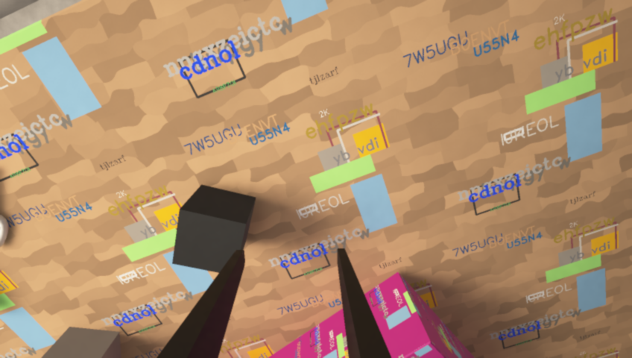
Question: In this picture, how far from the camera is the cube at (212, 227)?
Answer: 19.3cm

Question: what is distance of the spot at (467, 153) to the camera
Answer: 22.8cm

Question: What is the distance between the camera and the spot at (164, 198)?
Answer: 23.1cm

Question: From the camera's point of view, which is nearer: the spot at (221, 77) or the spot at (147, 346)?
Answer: the spot at (221, 77)

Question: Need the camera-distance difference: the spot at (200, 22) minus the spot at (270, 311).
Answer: -8.7cm

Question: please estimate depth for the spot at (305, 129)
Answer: 21.6cm

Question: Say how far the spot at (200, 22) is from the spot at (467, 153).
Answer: 21.6cm

